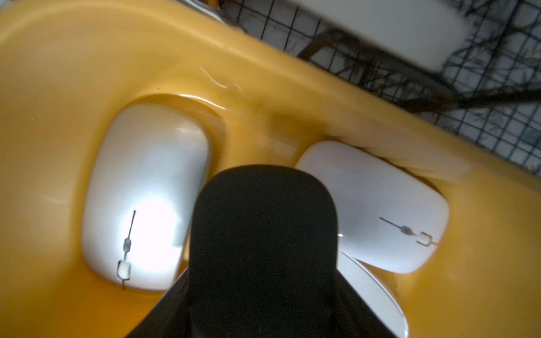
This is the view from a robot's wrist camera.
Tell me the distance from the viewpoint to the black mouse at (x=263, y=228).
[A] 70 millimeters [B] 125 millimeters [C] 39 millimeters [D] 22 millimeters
A
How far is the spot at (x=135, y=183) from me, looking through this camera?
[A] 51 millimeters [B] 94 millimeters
B
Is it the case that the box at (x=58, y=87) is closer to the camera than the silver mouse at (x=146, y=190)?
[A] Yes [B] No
A
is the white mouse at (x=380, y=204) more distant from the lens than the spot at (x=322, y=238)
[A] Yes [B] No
A
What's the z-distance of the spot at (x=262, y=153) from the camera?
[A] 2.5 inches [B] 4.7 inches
B
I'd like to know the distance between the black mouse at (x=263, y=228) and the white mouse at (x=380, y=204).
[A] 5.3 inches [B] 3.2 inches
B
